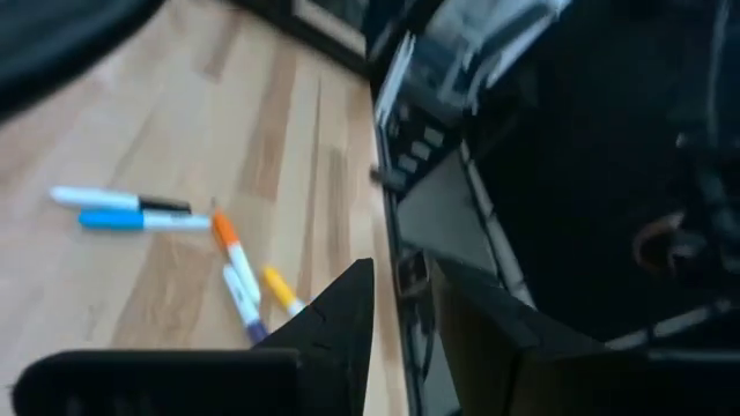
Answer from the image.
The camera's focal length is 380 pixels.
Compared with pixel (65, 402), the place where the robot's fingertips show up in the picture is higher.
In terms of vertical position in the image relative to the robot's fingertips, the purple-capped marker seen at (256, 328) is further down.
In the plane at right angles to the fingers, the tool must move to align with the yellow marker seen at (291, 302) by 0.077m to the left and 0.120m down.
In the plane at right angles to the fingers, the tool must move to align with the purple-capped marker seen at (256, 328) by 0.097m to the left and 0.121m down.
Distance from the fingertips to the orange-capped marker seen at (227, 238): 0.238m.
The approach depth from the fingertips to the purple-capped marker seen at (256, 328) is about 0.134m.
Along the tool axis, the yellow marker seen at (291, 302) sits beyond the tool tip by 0.167m.
